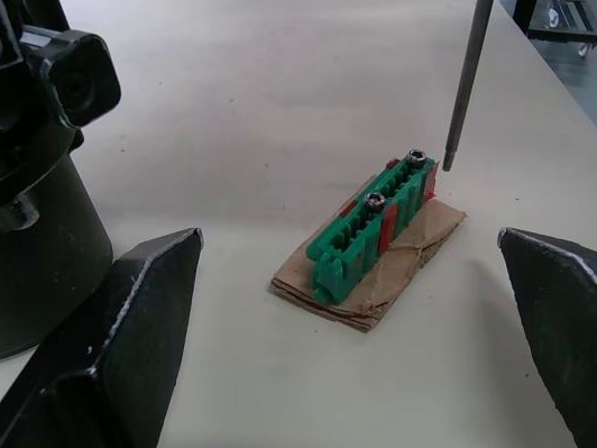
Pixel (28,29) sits 6.6 centimeters from the camera.
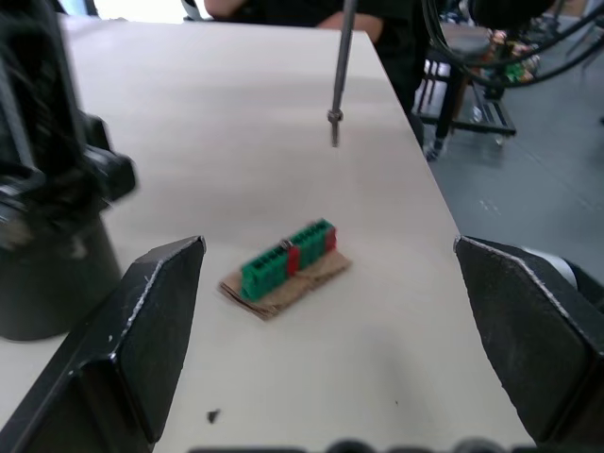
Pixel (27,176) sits 9.3 centimeters from the camera.
